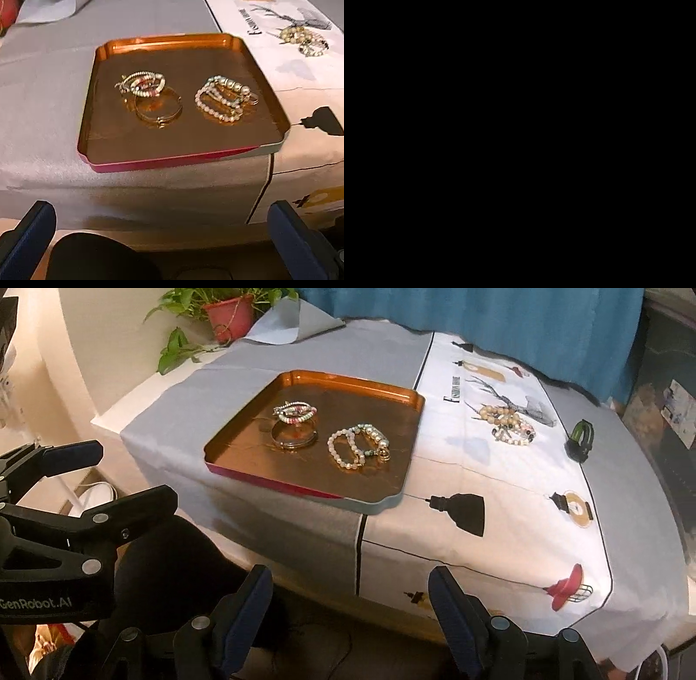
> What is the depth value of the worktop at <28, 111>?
34.3 cm
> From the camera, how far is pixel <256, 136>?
29.9 cm
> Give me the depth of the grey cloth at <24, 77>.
39.9 cm
